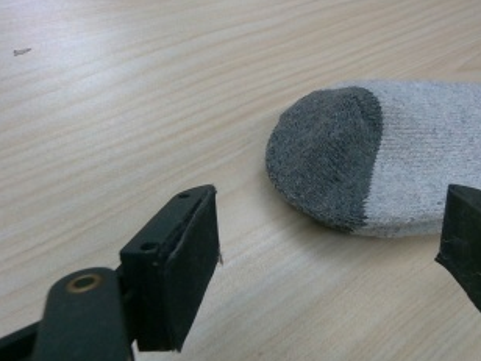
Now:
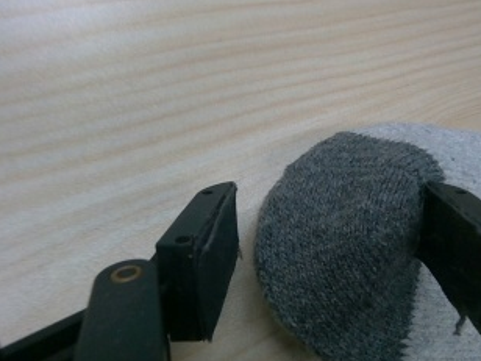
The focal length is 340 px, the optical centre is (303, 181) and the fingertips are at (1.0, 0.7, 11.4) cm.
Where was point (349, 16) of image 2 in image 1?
[310, 29]
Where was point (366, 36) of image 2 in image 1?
[325, 40]
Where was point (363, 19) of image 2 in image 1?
[321, 29]
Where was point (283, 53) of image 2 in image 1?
[265, 63]
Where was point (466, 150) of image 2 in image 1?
[401, 89]
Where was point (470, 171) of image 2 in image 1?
[402, 99]
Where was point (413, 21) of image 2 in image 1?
[361, 22]
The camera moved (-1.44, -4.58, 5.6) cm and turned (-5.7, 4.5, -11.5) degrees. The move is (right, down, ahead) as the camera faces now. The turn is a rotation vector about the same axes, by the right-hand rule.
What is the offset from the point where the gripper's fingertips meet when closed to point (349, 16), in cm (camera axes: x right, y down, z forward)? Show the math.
Same point in image 1: (310, 29)
Lens distortion: small
Without the rotation = (310, 29) rotated by (5.7, -4.5, 11.5) degrees = (318, -11)
Shift in x = 318 − 349 = -31 px
Pixels from centre = 318 − 303 = 15 px
Depth = (focal length × move right − pixels from centre × move ahead) ÷ shift = (340 × (-1.44) − 15 × 5.6) ÷ (-31) = (-489.6 − 84) ÷ (-31) = -573.6 ÷ (-31) = 18.5 cm
Right of the camera = (x − centre x) × depth ÷ focal length = (349 − 303) × 18.5 ÷ 340 = 2.5 cm
Down from the camera = (y − centre y) × depth ÷ focal length = (16 − 181) × 18.5 ÷ 340 = -9.0 cm
Offset = (right, down, depth) − fingertips = (2.5, -9.0, 18.5) − (1.0, 0.7, 11.4) = (1.5, -9.7, 7.1) cm
Between the fingers? no
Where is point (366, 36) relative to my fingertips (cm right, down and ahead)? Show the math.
Same point in image 1: (325, 40)
Lens distortion: small
Without the rotation = (325, 40) rotated by (5.7, -4.5, 11.5) degrees = (331, 5)
Shift in x = 331 − 366 = -35 px
Pixels from centre = 331 − 303 = 28 px
Depth = (focal length × move right − pixels from centre × move ahead) ÷ shift = (340 × (-1.44) − 28 × 5.6) ÷ (-35) = (-489.6 − 156.8) ÷ (-35) = -646.4 ÷ (-35) = 18.5 cm
Right of the camera = (x − centre x) × depth ÷ focal length = (366 − 303) × 18.5 ÷ 340 = 3.4 cm
Down from the camera = (y − centre y) × depth ÷ focal length = (36 − 181) × 18.5 ÷ 340 = -7.9 cm
Offset = (right, down, depth) − fingertips = (3.4, -7.9, 18.5) − (1.0, 0.7, 11.4) = (2.4, -8.6, 7.1) cm
Between the fingers? no
